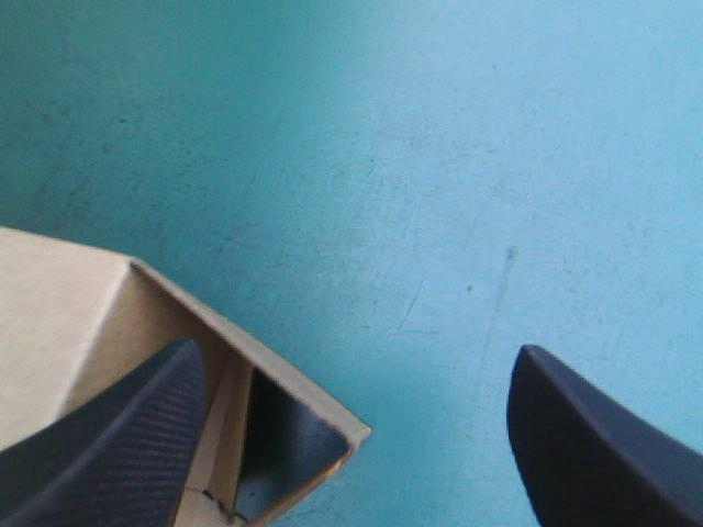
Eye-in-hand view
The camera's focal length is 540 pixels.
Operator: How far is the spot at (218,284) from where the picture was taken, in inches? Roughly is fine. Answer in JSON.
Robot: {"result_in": 15}
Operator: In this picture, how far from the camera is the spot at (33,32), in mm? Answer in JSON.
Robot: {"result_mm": 447}
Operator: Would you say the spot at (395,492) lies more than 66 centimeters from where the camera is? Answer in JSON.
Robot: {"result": false}
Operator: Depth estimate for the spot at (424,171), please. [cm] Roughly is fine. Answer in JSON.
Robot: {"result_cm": 39}
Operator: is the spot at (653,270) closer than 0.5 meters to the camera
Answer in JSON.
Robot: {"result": true}
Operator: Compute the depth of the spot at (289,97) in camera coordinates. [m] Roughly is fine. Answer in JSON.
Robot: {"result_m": 0.41}
